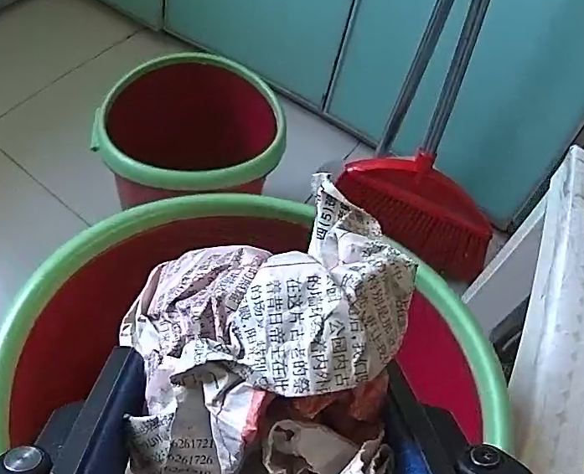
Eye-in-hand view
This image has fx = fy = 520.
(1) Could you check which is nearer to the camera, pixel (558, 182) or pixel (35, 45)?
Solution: Pixel (558, 182)
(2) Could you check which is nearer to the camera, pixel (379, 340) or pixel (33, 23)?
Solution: Pixel (379, 340)
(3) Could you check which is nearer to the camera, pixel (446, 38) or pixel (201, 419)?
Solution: Pixel (201, 419)
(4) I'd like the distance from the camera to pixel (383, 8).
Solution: 78.2 centimeters
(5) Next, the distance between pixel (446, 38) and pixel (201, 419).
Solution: 80.1 centimeters
